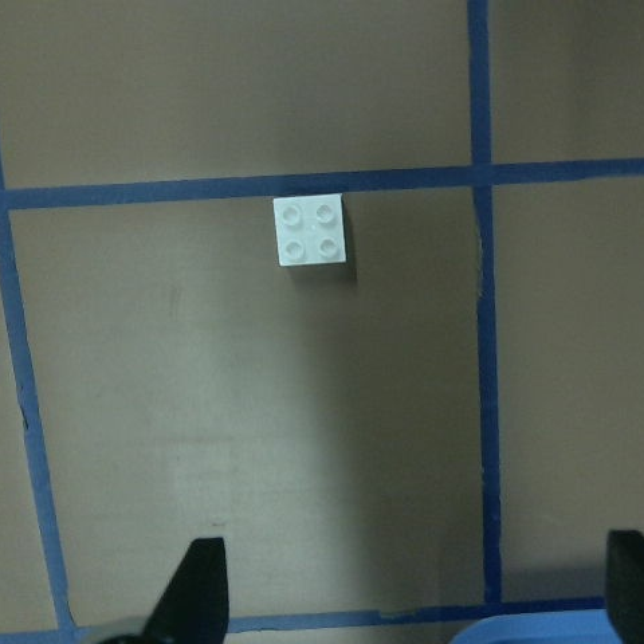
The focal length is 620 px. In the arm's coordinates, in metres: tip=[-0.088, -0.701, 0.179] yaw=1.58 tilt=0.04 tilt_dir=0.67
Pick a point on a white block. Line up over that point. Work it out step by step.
White block: at (310, 227)
Going straight down, the gripper lands at: (380, 386)
Error right in the image ≈ -0.032 m
Error up in the image ≈ 0.083 m
Image right, in the arm's axes = (cos(yaw), sin(yaw)) = (cos(1.58), sin(1.58)) = (-0.009, 1.000)
Image up, in the arm's axes = (-sin(yaw), cos(yaw)) = (-1.000, -0.009)
Move = error right * image right + error up * image up = -0.032 * (-0.009, 1.000) + 0.083 * (-1.000, -0.009) = (-0.083, -0.033) m
Target = tip + move = (-0.088, -0.701) + (-0.083, -0.033) = (-0.171, -0.734) m
Distance to move = sqrt((-0.083)^2 + (-0.033)^2) = 0.089 m
Lined up before moving (within 0.02 m)? 0.089 >= 0.02, so no
